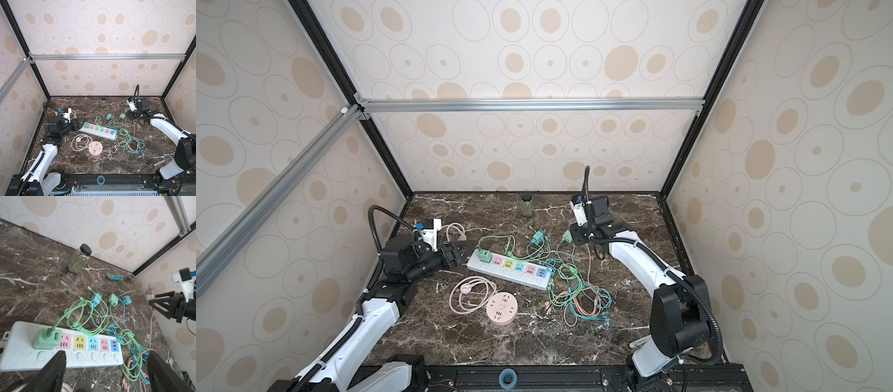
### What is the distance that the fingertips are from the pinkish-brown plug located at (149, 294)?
I'd put it at 32.8 cm.

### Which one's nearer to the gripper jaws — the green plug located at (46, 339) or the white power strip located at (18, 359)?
Closer one's the green plug.

